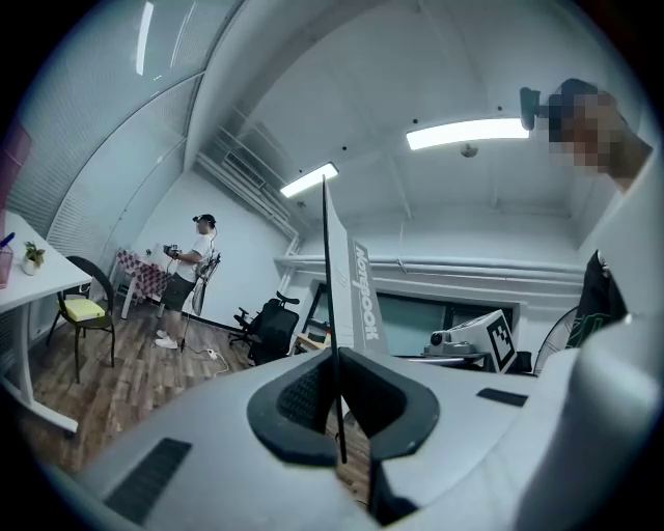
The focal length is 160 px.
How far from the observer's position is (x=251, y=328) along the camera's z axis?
2.41 meters

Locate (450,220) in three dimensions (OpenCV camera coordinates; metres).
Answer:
(1.823, -0.742, 2.073)

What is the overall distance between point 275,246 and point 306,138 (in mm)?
2480

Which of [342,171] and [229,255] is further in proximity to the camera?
[229,255]

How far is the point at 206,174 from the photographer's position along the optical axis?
7.746 feet

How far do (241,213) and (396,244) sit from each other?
3206mm

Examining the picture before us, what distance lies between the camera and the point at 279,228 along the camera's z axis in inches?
149.56

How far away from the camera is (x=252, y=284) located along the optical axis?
3235mm

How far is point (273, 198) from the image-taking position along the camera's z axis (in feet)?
10.22

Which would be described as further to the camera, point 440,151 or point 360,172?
point 360,172

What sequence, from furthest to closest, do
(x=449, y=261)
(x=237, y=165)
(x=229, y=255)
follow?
(x=229, y=255)
(x=237, y=165)
(x=449, y=261)

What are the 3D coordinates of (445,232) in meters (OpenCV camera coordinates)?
(1.677, -0.526, 2.050)

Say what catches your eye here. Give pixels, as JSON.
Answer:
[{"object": "thin cover", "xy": [329, 312]}]

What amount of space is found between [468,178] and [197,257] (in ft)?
11.99

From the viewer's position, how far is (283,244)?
153.30 inches

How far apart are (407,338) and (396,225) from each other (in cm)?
185.0

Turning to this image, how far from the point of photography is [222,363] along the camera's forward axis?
1525 mm

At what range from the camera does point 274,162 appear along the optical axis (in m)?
2.60
